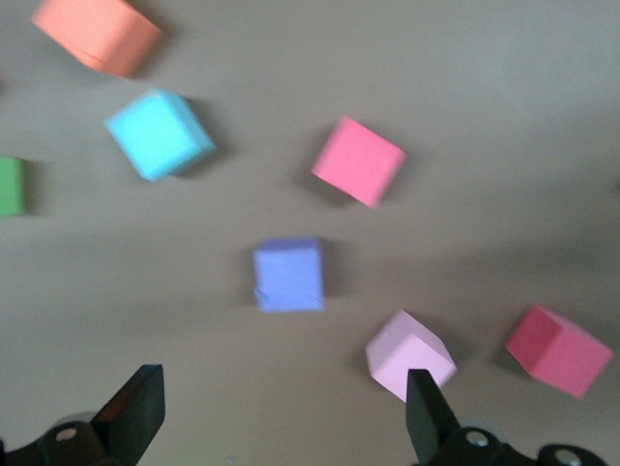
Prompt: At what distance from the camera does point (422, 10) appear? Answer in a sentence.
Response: Relative to the camera, point (422, 10) sits at a depth of 40.3 cm.

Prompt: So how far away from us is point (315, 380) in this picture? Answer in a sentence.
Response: The range from the camera to point (315, 380) is 48.7 cm.

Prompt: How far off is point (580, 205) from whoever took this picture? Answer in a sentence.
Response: From the viewpoint of this photo, point (580, 205) is 43.8 cm away.

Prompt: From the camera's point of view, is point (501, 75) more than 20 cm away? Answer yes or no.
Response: Yes

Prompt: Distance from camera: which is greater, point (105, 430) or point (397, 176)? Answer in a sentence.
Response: Measured from the camera, the farther of point (105, 430) and point (397, 176) is point (397, 176).

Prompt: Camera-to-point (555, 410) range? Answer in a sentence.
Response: From the viewpoint of this photo, point (555, 410) is 48.7 cm away.

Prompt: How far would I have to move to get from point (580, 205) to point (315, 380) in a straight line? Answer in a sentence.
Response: Point (315, 380) lies at a distance from point (580, 205) of about 35.2 cm.

